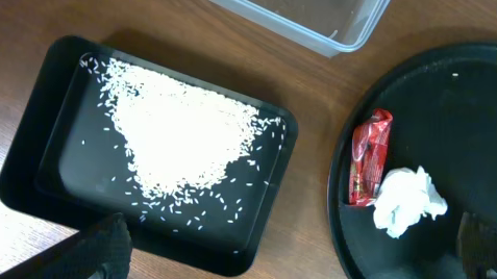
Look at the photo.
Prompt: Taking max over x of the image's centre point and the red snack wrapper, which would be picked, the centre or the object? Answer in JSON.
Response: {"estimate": "the object"}

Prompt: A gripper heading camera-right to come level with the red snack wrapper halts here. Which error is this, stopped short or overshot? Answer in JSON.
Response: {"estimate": "stopped short"}

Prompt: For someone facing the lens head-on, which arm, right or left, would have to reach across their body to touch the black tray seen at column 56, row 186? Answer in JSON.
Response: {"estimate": "left"}

